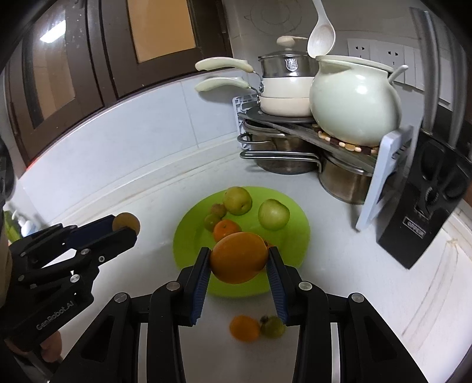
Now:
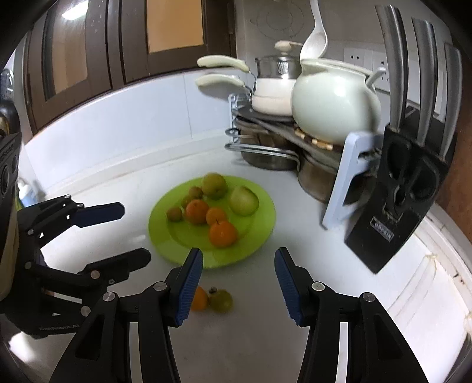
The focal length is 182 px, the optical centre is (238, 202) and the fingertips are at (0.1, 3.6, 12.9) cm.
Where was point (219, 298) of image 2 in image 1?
[272, 326]
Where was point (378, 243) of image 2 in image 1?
[411, 240]
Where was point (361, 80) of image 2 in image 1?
[383, 77]
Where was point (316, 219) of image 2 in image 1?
[346, 222]
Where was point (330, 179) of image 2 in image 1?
[354, 179]
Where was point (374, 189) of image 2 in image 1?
[404, 189]
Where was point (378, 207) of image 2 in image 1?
[409, 207]
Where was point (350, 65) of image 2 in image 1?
[369, 61]
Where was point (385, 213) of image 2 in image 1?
[417, 212]
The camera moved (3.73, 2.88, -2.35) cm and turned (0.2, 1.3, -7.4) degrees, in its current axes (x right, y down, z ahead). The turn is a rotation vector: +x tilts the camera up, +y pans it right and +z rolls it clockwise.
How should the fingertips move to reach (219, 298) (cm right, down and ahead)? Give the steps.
Same point in image 1: (272, 326)
Lens distortion: too large to triangulate
Depth by eye ≈ 18.7 cm
Right of the camera ≈ -2.2 cm
Down from the camera ≈ 11.0 cm
From the fingertips = (right, down, depth) - fingertips = (-2.2, 11.0, 18.7) - (0.1, 3.6, 12.9) = (-2.3, 7.4, 5.8) cm
If I closed now, would that point be between the fingertips? no
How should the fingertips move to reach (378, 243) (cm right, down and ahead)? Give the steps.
Same point in image 1: (411, 240)
Lens distortion: too large to triangulate
Depth by eye ≈ 19.6 cm
Right of the camera ≈ 19.7 cm
Down from the camera ≈ 5.8 cm
From the fingertips = (right, down, depth) - fingertips = (19.7, 5.8, 19.6) - (0.1, 3.6, 12.9) = (19.6, 2.2, 6.7) cm
If I closed now, would that point be between the fingertips? no
